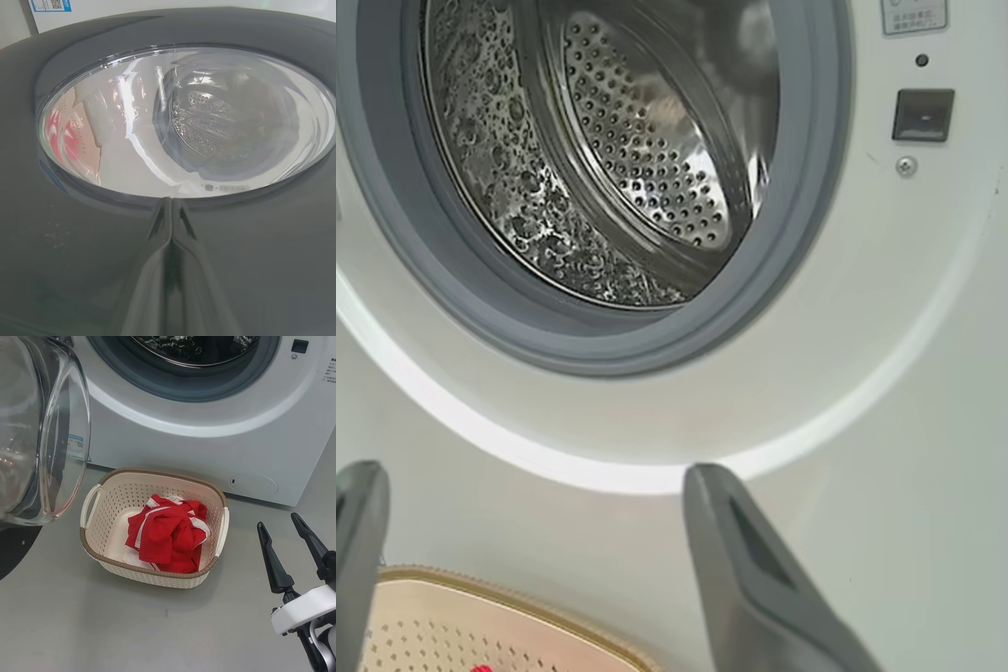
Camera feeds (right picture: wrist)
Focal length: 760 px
### Along the viewing direction, how far away is the basket at (444, 647)? [centimetres]
56.0

### Along the viewing direction, how far away is the spot at (716, 421)? [centimetres]
48.2

### Along the viewing direction, how far away is the spot at (573, 486)? [centimetres]
52.7

